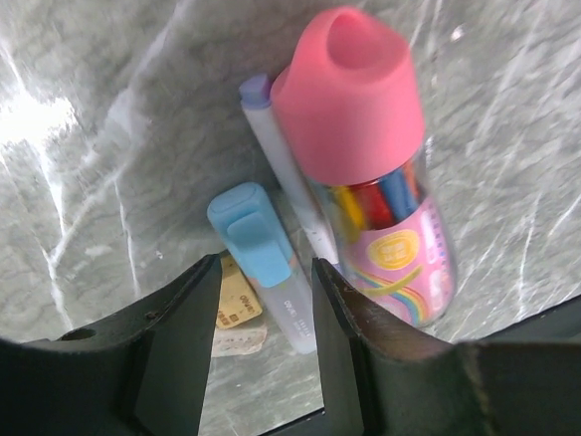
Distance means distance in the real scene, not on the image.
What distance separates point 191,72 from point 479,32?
108mm

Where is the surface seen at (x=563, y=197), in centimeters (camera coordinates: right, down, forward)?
(16.4, -1.2, 23.5)

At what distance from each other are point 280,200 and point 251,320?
6.4cm

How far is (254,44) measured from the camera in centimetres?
12.2

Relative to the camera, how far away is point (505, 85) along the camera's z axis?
16.7 cm

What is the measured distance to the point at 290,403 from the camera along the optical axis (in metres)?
0.28

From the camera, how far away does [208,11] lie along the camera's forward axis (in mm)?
112

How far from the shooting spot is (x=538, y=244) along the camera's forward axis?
0.850 feet

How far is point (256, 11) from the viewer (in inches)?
4.58

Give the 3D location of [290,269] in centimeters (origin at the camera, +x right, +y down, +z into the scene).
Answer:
(0.0, 2.2, 16.4)

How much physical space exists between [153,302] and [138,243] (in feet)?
0.21

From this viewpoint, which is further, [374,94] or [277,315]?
[277,315]

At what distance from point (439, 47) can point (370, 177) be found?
67 mm

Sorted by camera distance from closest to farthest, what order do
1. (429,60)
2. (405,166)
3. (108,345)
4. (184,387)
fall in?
(108,345)
(184,387)
(405,166)
(429,60)

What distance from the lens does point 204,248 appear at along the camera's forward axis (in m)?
0.17

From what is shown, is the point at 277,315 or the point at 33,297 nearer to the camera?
the point at 33,297

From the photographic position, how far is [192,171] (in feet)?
0.46

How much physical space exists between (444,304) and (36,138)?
16.4 cm

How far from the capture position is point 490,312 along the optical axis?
0.975ft

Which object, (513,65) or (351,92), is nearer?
(351,92)

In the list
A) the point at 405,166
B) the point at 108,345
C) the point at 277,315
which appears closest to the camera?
the point at 108,345

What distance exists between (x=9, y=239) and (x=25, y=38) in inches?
2.74

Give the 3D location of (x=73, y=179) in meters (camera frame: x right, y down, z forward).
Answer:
(-0.073, -0.013, 0.128)
